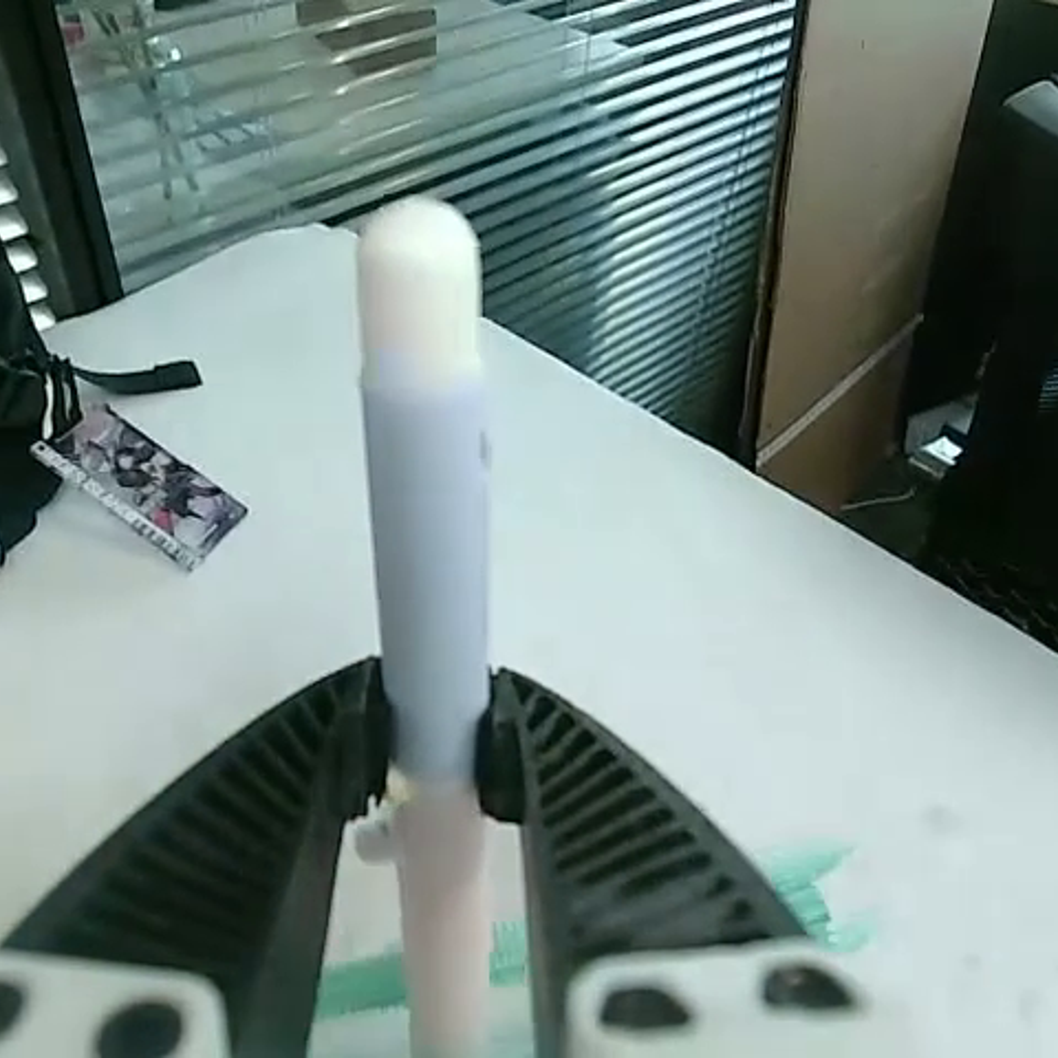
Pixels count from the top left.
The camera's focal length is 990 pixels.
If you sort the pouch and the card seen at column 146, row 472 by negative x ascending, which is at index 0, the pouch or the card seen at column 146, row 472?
the pouch
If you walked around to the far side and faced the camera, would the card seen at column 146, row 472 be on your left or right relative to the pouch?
right
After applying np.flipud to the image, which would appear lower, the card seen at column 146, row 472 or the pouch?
the card
